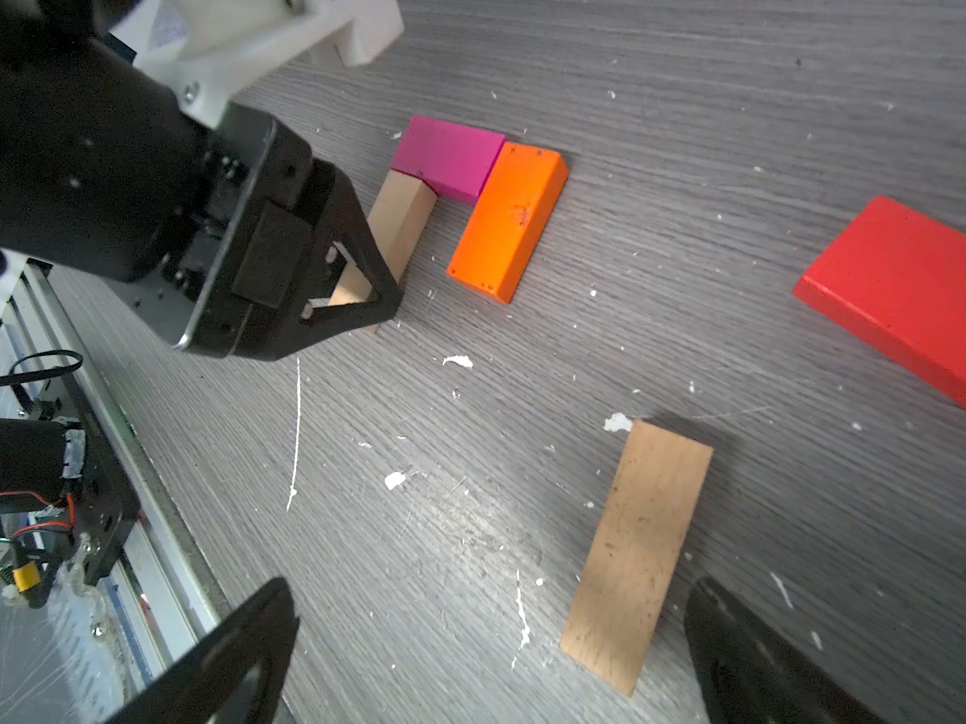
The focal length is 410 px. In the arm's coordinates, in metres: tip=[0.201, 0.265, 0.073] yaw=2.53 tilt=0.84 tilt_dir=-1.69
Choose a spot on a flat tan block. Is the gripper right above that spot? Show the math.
Flat tan block: at (634, 559)
Spot straight below the gripper: (578, 554)
Error right in the image ≈ 0.023 m
Error up in the image ≈ 0.002 m
Image right, in the arm's axes = (cos(yaw), sin(yaw)) = (cos(2.53), sin(2.53)) = (-0.819, 0.574)
Image up, in the arm's axes = (-sin(yaw), cos(yaw)) = (-0.574, -0.819)
Move = error right · image right + error up · image up = 0.023 · (-0.819, 0.574) + 0.002 · (-0.574, -0.819) = (-0.020, 0.012) m
New position = tip + move = (0.201, 0.265) + (-0.020, 0.012) = (0.181, 0.277) m
Distance to move = √((-0.020)² + 0.012²) = 0.023 m
Lined up (within 0.02 m)? 0.023 ≥ 0.02, so no
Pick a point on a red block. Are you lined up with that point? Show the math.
Red block: at (954, 315)
Spot straight below the gripper: (578, 554)
Error right in the image ≈ 0.107 m
Error up in the image ≈ 0.064 m
Image right, in the arm's axes = (cos(yaw), sin(yaw)) = (cos(2.53), sin(2.53)) = (-0.819, 0.574)
Image up, in the arm's axes = (-sin(yaw), cos(yaw)) = (-0.574, -0.819)
Move = error right · image right + error up · image up = 0.107 · (-0.819, 0.574) + 0.064 · (-0.574, -0.819) = (-0.124, 0.009) m
New position = tip + move = (0.201, 0.265) + (-0.124, 0.009) = (0.077, 0.274) m
Distance to move = √((-0.124)² + 0.009²) = 0.124 m
Lined up (within 0.02 m)? 0.124 ≥ 0.02, so no
